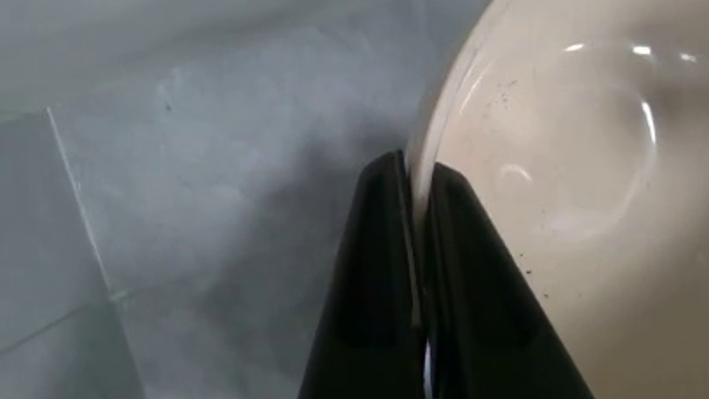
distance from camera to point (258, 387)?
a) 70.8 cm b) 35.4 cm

a

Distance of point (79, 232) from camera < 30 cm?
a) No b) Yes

a

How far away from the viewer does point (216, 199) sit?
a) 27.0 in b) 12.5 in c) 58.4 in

a

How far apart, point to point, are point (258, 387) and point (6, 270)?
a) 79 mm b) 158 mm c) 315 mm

c

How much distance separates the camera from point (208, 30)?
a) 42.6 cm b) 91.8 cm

a

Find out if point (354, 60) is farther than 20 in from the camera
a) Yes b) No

a

